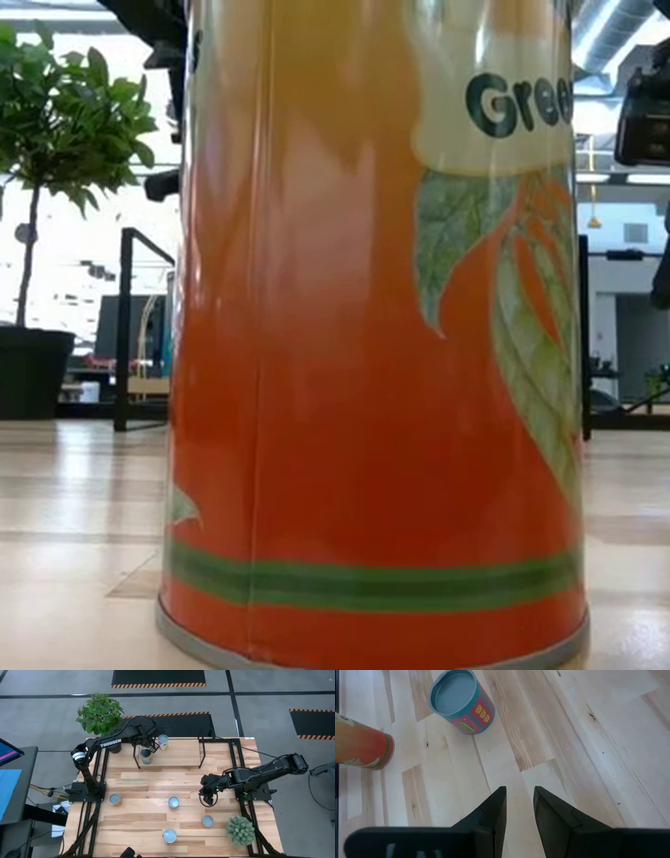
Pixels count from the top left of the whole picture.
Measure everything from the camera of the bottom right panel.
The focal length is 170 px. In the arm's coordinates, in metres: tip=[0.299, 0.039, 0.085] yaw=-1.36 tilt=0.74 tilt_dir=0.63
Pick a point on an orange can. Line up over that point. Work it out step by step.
Orange can: pixel (364, 745)
Where the gripper would land: (542, 805)
Error right in the image: about -0.235 m
Error up in the image: about 0.082 m
Image right, in the arm's axes = (cos(yaw), sin(yaw)) = (cos(-1.36), sin(-1.36)) = (0.209, -0.978)
Image up, in the arm's axes = (-sin(yaw), cos(yaw)) = (0.978, 0.209)
Move = error right * image right + error up * image up = -0.235 * (0.209, -0.978) + 0.082 * (0.978, 0.209) = (0.031, 0.247) m
Target = tip + move = (0.299, 0.039) + (0.031, 0.247) = (0.330, 0.286) m
Distance to move = sqrt(0.031^2 + 0.247^2) = 0.249 m
Lined up before moving (within 0.02 m)? 0.249 >= 0.02, so no
